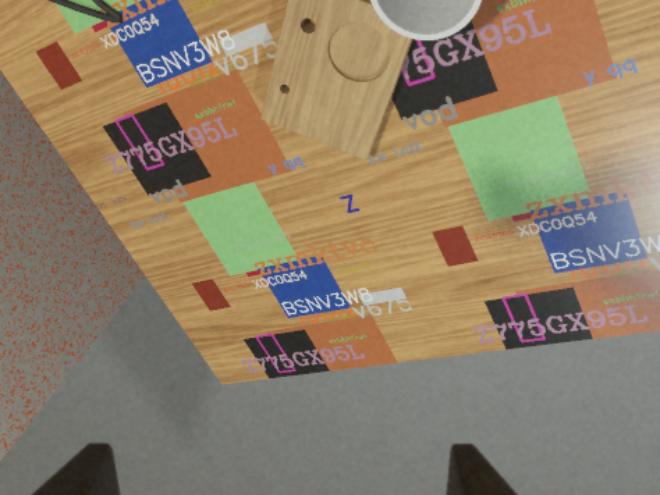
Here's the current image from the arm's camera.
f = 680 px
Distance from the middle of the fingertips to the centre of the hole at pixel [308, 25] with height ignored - 9 centimetres
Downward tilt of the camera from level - 48 deg
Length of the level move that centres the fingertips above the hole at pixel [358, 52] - 7 centimetres
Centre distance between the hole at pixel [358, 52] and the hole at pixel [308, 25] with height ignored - 3 centimetres
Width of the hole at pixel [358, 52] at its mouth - 4 centimetres
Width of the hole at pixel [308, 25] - 1 centimetre
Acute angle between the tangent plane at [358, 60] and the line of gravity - 90 deg
